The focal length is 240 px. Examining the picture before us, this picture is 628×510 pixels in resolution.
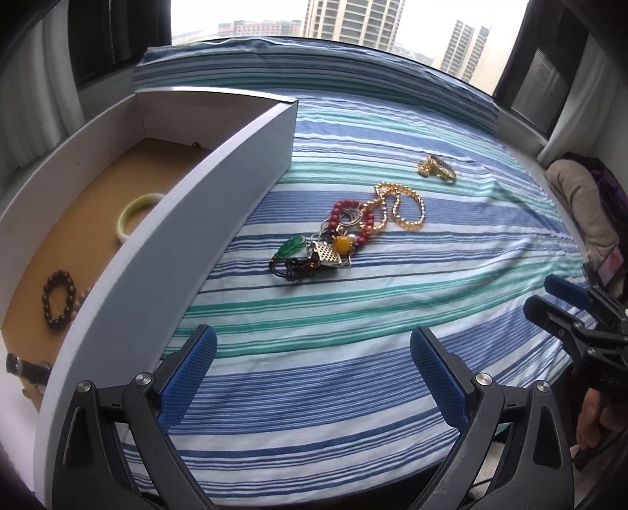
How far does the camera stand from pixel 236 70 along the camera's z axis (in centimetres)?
45.5

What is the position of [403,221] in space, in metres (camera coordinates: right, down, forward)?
(0.116, -0.049, 0.291)

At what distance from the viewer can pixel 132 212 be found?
9.35 inches

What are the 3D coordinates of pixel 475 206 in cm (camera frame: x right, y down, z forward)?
(28.8, -9.2, 34.8)

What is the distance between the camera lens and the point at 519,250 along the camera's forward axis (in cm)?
30.1

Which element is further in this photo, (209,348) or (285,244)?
(285,244)

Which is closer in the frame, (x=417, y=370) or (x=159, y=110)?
(x=417, y=370)

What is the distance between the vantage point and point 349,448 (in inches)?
6.00

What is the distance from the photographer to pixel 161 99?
0.265 meters

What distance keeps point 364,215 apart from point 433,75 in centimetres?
65.5

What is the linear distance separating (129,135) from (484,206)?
2.155 ft

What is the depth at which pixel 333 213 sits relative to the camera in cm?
27.1

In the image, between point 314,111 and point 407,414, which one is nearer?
point 407,414

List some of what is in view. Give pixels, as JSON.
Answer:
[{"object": "pinkish bead strand", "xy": [81, 300]}, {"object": "brown floor", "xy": [98, 215]}, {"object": "dark strap", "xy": [28, 369]}]

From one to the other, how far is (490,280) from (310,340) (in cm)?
25.6

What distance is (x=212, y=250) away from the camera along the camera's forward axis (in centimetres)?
21.2

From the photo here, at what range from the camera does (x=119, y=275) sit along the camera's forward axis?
0.104 metres

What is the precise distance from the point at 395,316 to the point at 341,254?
0.276 ft
